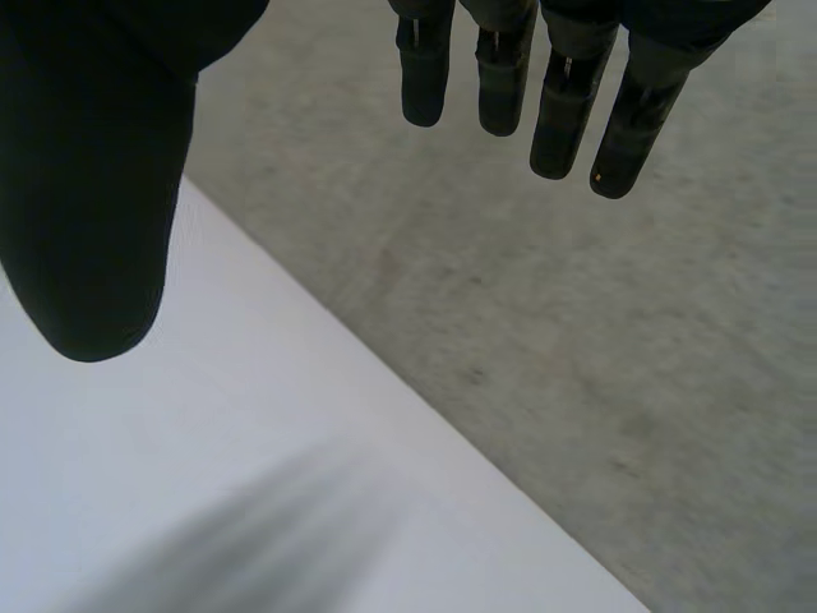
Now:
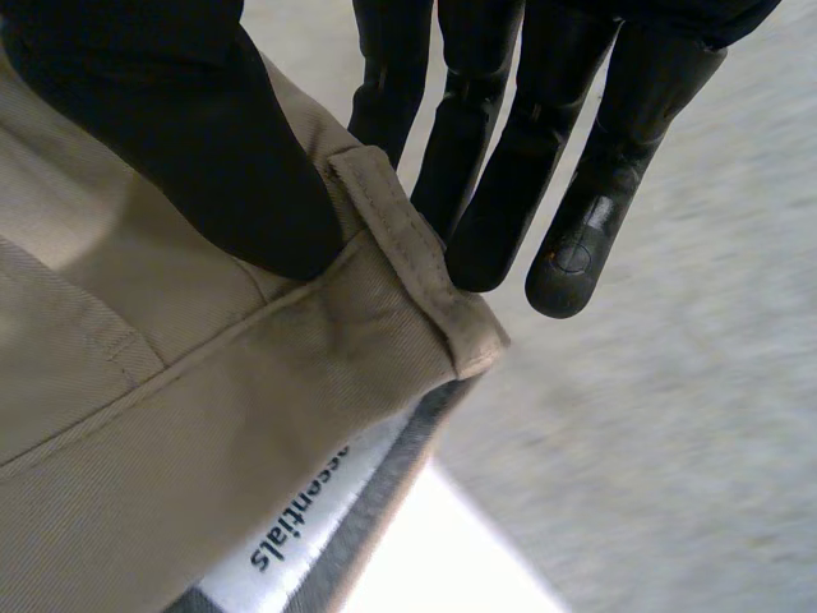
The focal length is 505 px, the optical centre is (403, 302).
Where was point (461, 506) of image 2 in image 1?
[555, 533]
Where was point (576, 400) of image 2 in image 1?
[650, 427]
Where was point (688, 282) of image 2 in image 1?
[739, 314]
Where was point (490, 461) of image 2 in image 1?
[577, 490]
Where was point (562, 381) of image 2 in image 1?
[634, 411]
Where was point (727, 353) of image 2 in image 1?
[784, 373]
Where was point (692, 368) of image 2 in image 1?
[754, 390]
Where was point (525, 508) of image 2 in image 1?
[614, 532]
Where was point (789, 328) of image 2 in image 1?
out of view
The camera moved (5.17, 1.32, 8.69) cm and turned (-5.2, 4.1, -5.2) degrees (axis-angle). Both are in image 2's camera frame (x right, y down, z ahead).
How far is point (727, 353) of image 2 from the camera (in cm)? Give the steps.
Match in image 1: (784, 373)
Lens distortion: small
Without the rotation = (784, 373) rotated by (5.2, -4.1, 5.2) degrees = (721, 355)
Shift in x = 721 - 727 = -6 px, too small to triangulate
Depth by eye ≈ 47.9 cm
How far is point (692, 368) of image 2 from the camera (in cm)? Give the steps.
Match in image 1: (754, 390)
Lens distortion: small
Without the rotation = (754, 390) rotated by (5.2, -4.1, 5.2) degrees = (692, 369)
Shift in y = 369 - 368 = 1 px, too small to triangulate
Depth by eye ≈ 48.9 cm
